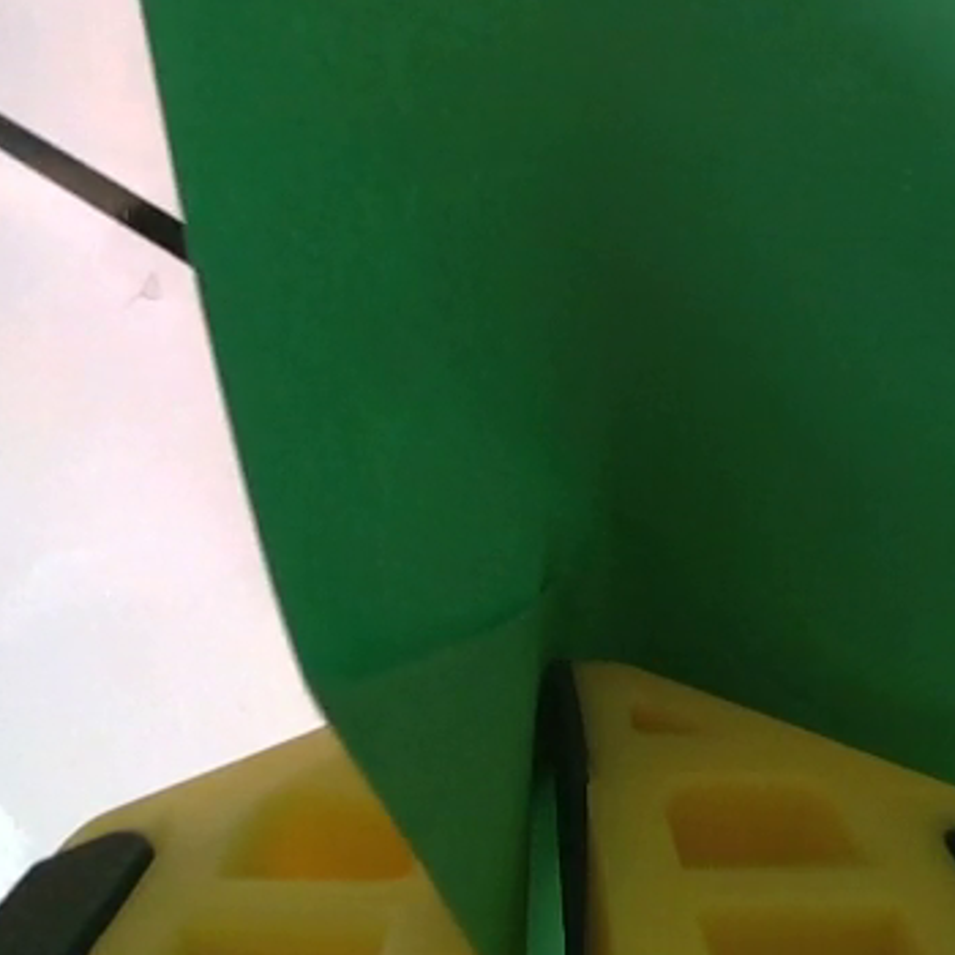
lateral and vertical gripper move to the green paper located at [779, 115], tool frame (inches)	0.6 right and 2.0 up
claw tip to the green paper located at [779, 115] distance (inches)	2.1
